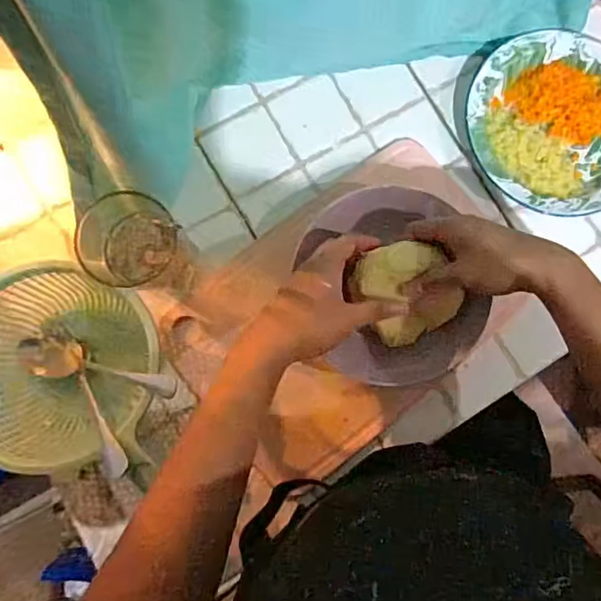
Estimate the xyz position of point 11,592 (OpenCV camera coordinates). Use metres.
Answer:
(-0.396, 0.415, 0.866)

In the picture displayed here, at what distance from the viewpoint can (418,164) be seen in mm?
583

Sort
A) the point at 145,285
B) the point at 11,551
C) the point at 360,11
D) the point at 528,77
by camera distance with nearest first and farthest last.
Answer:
the point at 360,11
the point at 145,285
the point at 528,77
the point at 11,551

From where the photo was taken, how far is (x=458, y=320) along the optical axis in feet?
1.737

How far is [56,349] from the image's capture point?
583 millimetres

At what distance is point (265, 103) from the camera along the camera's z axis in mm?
607

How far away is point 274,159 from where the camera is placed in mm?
602

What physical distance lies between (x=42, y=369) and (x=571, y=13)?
661 mm

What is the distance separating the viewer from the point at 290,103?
60.6 cm

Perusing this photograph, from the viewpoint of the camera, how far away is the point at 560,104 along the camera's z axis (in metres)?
0.568

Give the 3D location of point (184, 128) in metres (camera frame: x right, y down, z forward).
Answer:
(-0.107, -0.170, 0.557)

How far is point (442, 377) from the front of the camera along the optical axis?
55.0cm

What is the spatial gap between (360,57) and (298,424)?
14.66 inches

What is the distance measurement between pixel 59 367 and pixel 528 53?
0.599 m

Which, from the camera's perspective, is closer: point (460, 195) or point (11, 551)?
point (460, 195)

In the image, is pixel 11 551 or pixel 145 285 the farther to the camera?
pixel 11 551

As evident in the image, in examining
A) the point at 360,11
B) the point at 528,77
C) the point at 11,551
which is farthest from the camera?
the point at 11,551

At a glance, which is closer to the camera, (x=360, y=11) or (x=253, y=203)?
(x=360, y=11)

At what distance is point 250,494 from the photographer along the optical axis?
550 mm

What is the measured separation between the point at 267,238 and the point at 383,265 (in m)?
0.148

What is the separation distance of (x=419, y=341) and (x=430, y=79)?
302 millimetres

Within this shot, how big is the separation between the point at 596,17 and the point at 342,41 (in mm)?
344

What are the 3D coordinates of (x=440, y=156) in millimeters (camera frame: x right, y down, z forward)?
(163, -164, 591)
